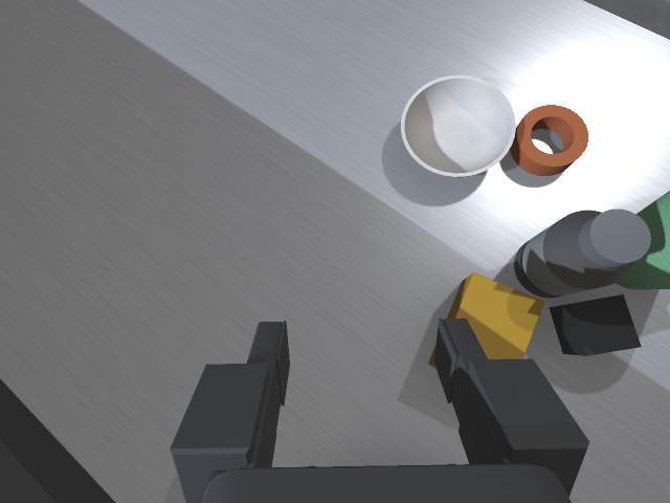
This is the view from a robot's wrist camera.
Looking at the bowl seen at <458, 126> and the cube seen at <595, 326>, the camera sits closer to the cube.
From the lens, the block seen at <496, 316> is about 0.261 m away.
Looking through the camera, the bottle seen at <582, 253> is about 0.223 m away.
In camera coordinates, the surface at <35, 464> has a depth of 0.522 m.
Between the surface at <56, 480> and the surface at <633, 310>, the nearer to the camera turns out to be the surface at <633, 310>.
